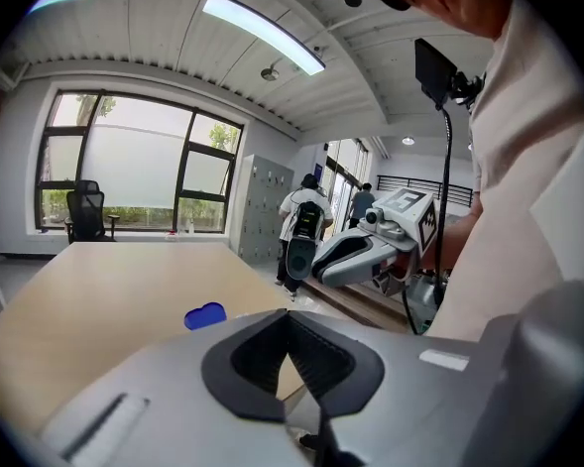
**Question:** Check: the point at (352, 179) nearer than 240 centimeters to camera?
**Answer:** nope

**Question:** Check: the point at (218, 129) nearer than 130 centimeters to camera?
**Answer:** nope

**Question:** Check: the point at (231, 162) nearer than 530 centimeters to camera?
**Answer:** yep

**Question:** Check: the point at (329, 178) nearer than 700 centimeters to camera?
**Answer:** yep

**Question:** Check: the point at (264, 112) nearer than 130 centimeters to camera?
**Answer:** nope

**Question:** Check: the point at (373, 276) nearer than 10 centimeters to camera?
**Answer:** nope

